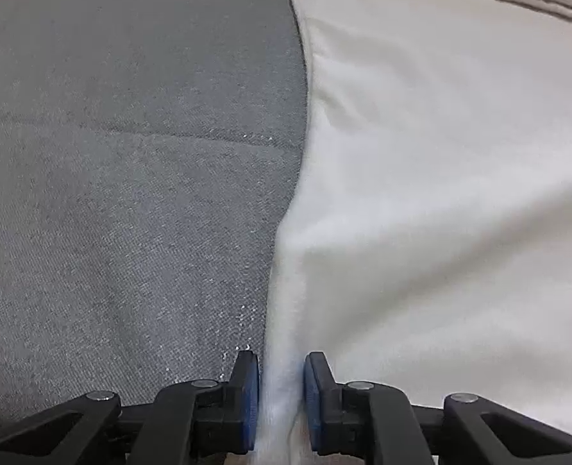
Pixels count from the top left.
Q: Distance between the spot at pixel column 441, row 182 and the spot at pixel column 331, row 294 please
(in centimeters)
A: 8.0 centimeters
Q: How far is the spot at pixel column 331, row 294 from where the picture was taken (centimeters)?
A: 17.3 centimeters
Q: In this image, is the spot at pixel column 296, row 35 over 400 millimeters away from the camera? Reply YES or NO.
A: NO
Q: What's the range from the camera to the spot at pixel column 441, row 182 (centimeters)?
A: 21.0 centimeters
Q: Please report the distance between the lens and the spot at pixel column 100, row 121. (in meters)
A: 0.222 meters
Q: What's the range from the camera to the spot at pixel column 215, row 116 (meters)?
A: 0.225 meters
